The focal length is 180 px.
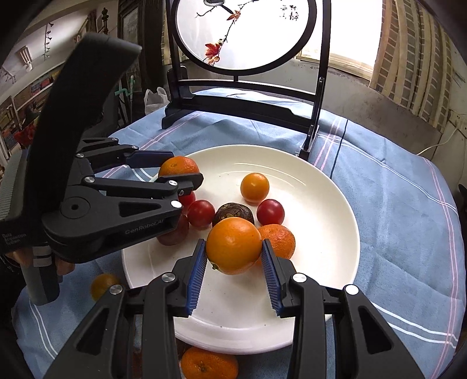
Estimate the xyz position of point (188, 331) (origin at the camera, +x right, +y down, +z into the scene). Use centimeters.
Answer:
(-3.6, 10.4, 10.9)

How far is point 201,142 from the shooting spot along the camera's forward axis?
337mm

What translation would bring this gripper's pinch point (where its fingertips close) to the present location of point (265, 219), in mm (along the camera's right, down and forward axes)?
(31, -16, 53)

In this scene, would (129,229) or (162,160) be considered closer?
(129,229)

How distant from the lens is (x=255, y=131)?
0.369 meters

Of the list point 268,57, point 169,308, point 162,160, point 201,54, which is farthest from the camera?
point 201,54

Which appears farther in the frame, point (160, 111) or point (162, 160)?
point (160, 111)

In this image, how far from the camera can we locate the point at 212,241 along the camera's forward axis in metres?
0.111

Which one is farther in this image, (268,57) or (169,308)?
(268,57)

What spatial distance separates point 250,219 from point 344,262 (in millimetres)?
107

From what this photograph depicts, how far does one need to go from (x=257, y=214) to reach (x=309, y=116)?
354 mm

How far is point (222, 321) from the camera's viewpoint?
0.131 meters

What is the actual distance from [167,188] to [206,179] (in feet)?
0.440

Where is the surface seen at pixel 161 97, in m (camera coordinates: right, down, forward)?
(-0.488, -0.675, 0.995)

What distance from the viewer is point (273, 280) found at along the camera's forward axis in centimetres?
8.3

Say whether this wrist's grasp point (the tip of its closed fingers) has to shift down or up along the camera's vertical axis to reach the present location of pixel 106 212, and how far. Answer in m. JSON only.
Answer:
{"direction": "up", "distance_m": 0.029}

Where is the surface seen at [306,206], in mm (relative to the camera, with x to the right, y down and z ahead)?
(90, 10, 214)

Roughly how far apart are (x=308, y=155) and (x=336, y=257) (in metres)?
0.181

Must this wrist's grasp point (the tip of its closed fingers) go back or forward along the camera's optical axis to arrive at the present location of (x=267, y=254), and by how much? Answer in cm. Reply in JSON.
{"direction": "back", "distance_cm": 2.8}

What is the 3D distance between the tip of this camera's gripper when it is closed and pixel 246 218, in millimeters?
53

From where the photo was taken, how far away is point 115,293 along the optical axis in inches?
2.32

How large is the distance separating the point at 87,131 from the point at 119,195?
216.3 cm

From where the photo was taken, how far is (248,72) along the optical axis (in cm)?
28.6

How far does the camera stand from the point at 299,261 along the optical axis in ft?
0.551

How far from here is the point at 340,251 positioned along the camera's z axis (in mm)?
159

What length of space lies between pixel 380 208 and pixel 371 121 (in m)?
0.798

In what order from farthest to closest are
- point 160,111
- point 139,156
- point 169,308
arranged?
1. point 160,111
2. point 139,156
3. point 169,308
